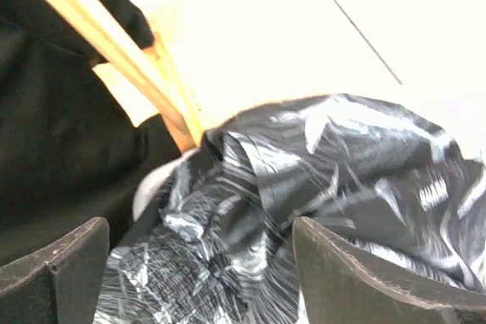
Which thirds line could the black plastic bag at (x=346, y=172) reach without crossing the centre of the frame: left or right?
right
If the photo were rotated a quarter turn counterclockwise, would the black plastic bag at (x=346, y=172) end up nearer the top or bottom?
top
